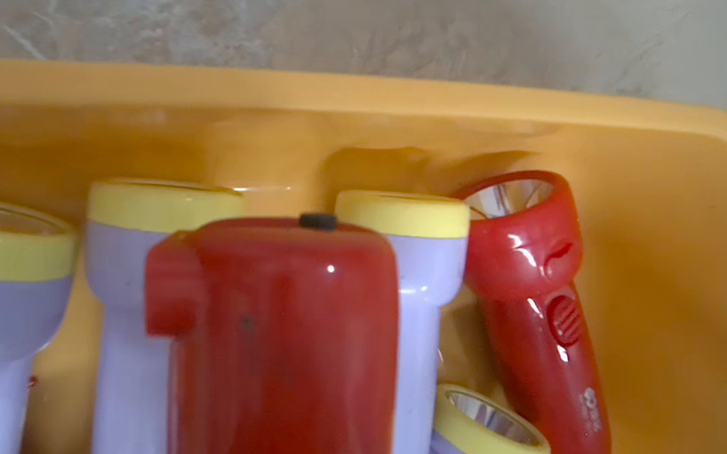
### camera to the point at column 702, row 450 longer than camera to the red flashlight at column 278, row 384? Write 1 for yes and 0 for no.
1

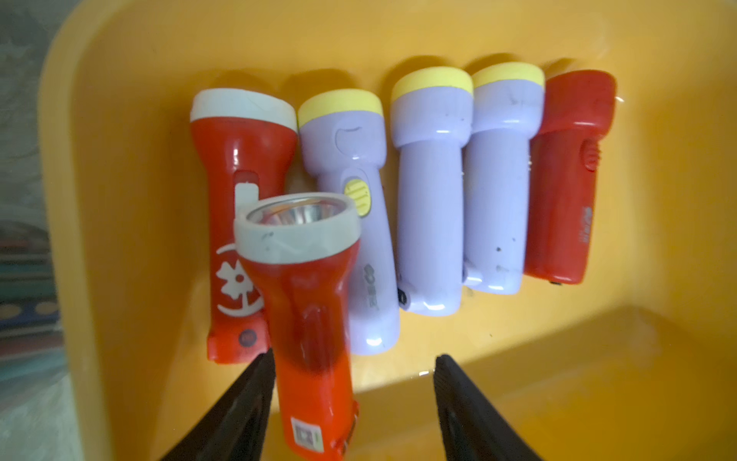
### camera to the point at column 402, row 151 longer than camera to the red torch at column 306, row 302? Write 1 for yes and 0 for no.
1

